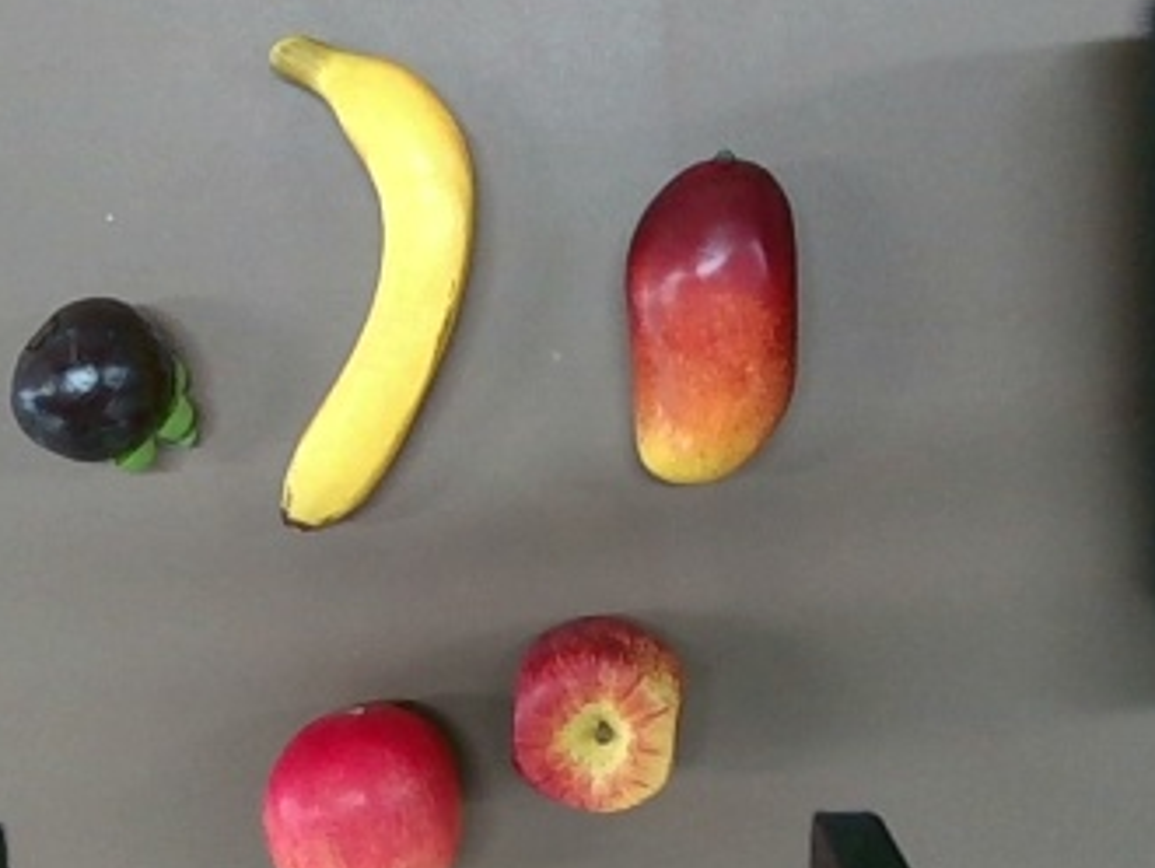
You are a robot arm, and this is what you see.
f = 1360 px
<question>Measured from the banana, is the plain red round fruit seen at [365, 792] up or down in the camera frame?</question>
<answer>down</answer>
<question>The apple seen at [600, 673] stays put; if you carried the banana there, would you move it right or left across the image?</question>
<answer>right</answer>
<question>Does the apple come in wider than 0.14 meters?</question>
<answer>nope</answer>
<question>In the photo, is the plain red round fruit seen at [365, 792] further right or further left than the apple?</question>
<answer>left</answer>
